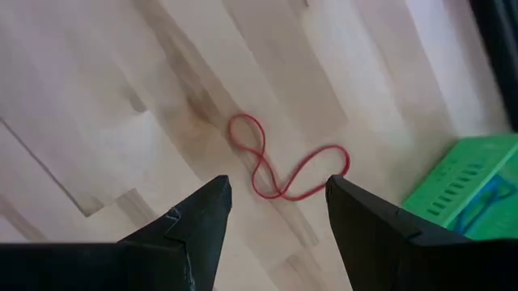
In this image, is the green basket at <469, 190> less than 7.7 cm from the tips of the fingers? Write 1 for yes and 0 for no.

0

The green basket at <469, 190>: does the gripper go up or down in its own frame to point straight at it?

down

